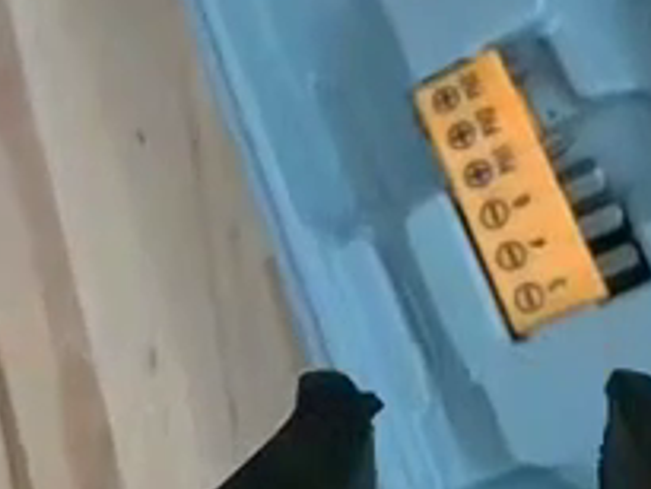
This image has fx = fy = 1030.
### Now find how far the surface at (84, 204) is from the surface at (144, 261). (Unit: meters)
0.022 m

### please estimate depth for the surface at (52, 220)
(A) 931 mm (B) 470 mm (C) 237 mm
C

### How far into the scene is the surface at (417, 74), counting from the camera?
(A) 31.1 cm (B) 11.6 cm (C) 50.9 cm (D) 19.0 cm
D

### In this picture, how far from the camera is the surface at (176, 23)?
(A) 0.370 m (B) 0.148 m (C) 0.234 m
C

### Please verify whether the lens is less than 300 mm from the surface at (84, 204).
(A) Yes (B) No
A

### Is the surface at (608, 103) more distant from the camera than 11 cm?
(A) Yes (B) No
A

